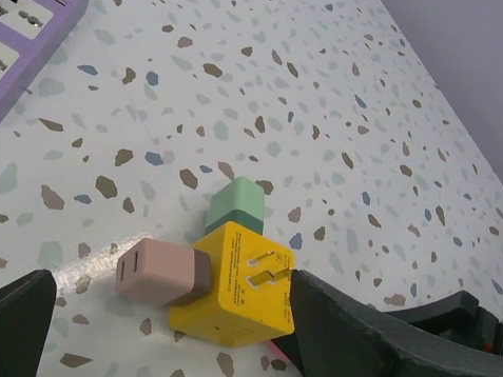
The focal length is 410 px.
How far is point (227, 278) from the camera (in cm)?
24.0
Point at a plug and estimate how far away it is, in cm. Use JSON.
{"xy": [157, 272], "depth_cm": 22.8}
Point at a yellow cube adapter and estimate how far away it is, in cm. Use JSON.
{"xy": [244, 311], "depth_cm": 23.7}
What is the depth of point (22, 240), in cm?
26.1
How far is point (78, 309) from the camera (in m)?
0.261
